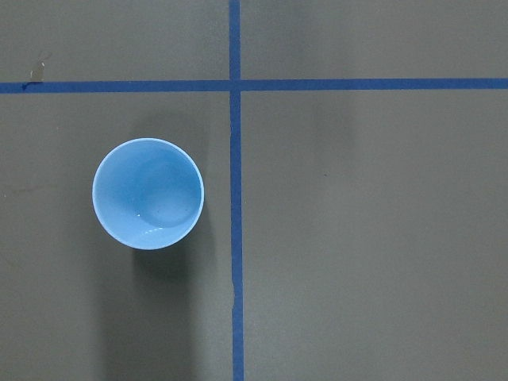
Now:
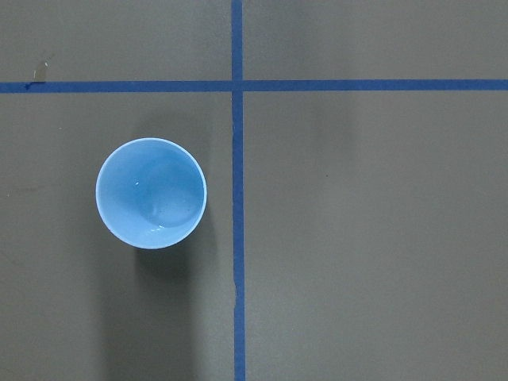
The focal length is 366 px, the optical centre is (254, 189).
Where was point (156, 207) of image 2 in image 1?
[154, 207]
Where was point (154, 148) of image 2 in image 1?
[151, 148]
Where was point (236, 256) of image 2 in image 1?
[234, 257]
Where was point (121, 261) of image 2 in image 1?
[119, 262]
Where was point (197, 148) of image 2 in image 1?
[194, 147]
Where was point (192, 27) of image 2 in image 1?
[189, 26]
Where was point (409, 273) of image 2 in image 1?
[408, 273]
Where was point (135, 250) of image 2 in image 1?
[132, 251]
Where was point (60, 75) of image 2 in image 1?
[57, 75]
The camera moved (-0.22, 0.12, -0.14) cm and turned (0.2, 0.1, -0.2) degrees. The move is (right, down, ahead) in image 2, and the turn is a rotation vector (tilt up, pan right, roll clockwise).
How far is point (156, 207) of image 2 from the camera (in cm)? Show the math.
Same point in image 1: (154, 207)
Lens distortion: small
Without the rotation = (154, 207) rotated by (-0.2, -0.1, 0.2) degrees = (153, 208)
Disparity in x = 153 − 156 = -3 px, too small to triangulate
Depth by eye ≈ 33.6 cm
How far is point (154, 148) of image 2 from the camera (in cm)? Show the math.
Same point in image 1: (151, 148)
Lens distortion: small
Without the rotation = (151, 148) rotated by (-0.2, -0.1, 0.2) degrees = (150, 149)
Disparity in x = 150 − 154 = -4 px, too small to triangulate
Depth by eye ≈ 27.6 cm
